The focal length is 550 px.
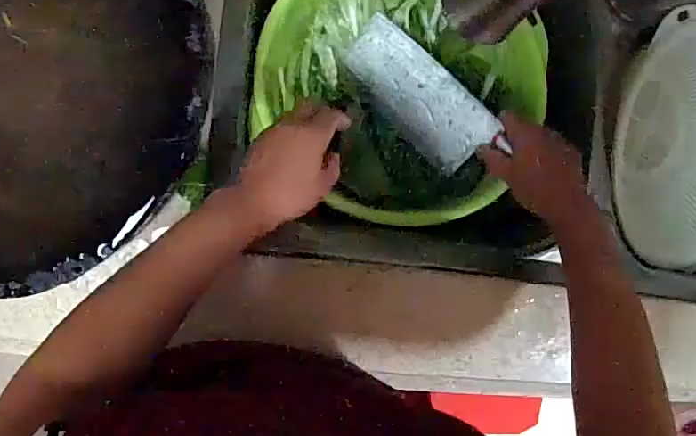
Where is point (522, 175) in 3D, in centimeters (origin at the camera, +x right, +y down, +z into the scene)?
(15.7, -4.2, 47.6)

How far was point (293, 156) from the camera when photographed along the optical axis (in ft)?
1.407

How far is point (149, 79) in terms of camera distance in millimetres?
410

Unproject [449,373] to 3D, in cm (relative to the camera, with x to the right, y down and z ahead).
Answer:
(9.7, 14.2, 49.2)

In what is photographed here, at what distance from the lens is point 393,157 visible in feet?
1.878

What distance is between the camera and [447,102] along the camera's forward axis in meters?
0.538

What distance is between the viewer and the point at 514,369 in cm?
49.9

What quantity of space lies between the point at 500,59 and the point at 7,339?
606mm

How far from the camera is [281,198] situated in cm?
40.7

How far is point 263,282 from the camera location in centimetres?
46.7

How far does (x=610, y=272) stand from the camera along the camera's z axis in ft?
1.289

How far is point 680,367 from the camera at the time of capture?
21.07 inches

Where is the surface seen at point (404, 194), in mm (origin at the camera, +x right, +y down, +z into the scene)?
(60, -26, 574)
